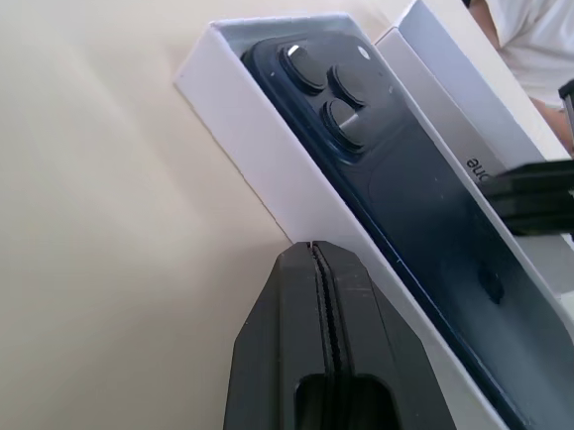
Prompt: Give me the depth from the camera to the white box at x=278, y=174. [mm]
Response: approximately 101mm

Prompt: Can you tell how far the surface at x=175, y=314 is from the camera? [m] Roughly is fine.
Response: approximately 0.08m

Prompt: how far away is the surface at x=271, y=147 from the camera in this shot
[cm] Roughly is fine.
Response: approximately 10cm

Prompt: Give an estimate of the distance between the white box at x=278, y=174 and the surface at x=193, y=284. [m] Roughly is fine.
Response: approximately 0.03m

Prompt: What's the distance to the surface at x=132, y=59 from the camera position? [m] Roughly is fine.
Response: approximately 0.11m

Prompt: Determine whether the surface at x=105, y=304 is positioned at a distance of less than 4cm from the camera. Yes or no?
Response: no

